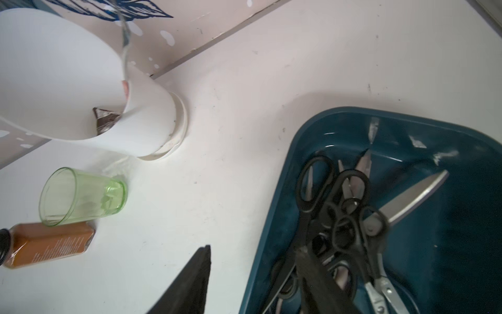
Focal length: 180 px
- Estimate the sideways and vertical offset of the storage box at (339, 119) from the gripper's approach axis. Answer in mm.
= 89 right, then 39 up
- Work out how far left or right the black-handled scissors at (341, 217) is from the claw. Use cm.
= 8.9 right
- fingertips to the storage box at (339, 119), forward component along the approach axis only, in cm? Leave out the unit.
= 11.2
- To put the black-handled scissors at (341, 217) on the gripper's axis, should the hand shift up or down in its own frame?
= down
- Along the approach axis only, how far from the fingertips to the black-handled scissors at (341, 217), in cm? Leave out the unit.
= 6.7
